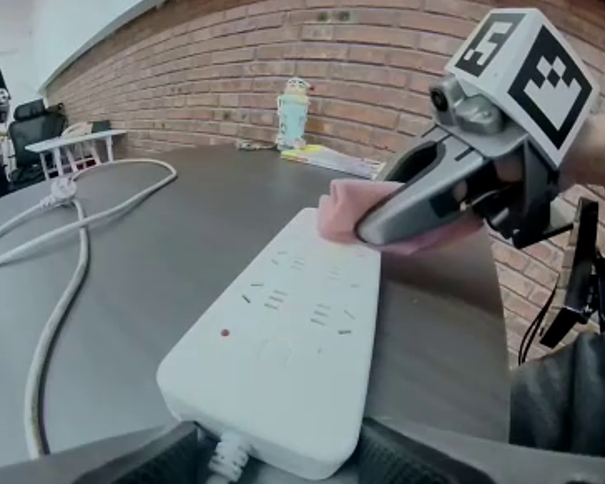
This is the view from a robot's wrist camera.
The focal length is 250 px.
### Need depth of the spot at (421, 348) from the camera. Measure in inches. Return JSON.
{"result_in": 6.0}

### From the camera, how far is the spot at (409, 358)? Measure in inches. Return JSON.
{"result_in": 5.7}

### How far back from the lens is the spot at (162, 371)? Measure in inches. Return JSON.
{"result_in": 3.2}

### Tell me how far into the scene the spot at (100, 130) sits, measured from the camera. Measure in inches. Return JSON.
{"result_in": 62.2}

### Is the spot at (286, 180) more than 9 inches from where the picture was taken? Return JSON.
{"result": true}

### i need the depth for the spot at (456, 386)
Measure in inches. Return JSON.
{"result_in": 5.0}

